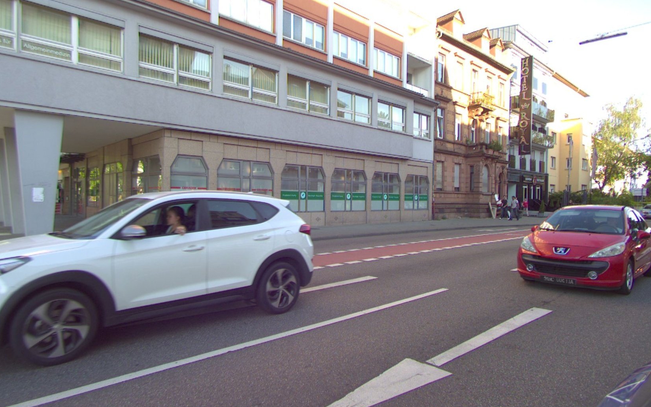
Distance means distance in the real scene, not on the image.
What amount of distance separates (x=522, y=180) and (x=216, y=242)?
40305 millimetres

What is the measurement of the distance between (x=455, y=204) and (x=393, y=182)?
7.86 m

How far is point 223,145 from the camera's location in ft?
54.2

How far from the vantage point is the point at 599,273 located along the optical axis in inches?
264

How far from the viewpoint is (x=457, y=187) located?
31.5m

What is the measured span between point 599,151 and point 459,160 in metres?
30.3

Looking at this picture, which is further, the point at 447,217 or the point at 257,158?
the point at 447,217

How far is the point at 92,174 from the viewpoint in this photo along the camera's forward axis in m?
22.3

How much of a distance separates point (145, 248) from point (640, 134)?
5640cm

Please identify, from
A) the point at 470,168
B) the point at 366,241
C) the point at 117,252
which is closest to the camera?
the point at 117,252

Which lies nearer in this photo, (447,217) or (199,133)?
(199,133)

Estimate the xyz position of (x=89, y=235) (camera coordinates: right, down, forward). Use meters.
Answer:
(-2.75, 0.36, 4.43)

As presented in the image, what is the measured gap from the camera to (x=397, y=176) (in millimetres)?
25794

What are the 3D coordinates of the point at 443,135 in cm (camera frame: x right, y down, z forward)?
(865, -484, 2949)

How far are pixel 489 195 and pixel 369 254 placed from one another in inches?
948

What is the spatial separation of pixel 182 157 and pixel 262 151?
387 cm

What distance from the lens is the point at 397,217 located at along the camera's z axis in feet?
83.0

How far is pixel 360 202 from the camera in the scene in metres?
22.9

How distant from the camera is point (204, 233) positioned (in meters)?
4.69

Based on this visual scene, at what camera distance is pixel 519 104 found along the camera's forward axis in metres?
37.2

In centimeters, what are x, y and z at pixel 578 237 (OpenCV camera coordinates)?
(442, 58, 715)

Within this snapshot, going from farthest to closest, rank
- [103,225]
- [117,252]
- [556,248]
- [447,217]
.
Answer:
[447,217] > [556,248] > [103,225] > [117,252]
